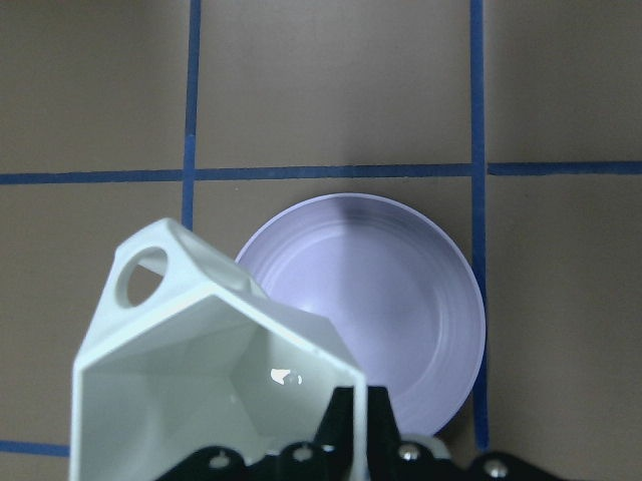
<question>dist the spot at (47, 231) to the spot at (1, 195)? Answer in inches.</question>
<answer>2.3in</answer>
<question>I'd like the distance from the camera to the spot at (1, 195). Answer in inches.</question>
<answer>16.5in</answer>
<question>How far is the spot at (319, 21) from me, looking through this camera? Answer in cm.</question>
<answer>38.6cm</answer>
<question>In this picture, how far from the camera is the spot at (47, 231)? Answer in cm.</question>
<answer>41.2cm</answer>
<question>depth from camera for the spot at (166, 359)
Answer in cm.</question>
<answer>16.1cm</answer>
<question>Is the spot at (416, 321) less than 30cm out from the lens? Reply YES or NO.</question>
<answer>NO</answer>
